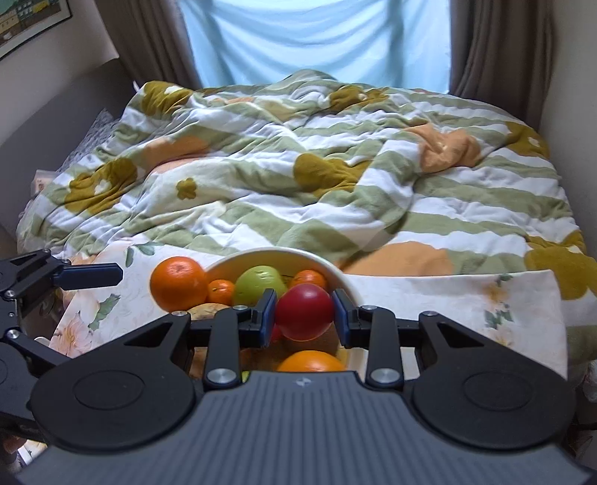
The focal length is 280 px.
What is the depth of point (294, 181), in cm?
63.6
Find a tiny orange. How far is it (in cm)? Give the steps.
Pixel: (308, 273)
Endpoints: (293, 277), (326, 280)
Size in pixels = √((326 - 293)² + (280 - 277)²) = 33 px
Real size ≈ 3.0 cm
Distance = focal length × real size / size in pixels = 280 × 3.0 / 33 = 25.5 cm
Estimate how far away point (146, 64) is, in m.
1.10
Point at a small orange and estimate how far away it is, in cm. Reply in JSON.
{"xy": [177, 282], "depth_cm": 22.2}
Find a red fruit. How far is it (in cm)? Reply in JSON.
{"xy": [305, 309], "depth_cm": 12.4}
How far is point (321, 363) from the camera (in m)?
0.17
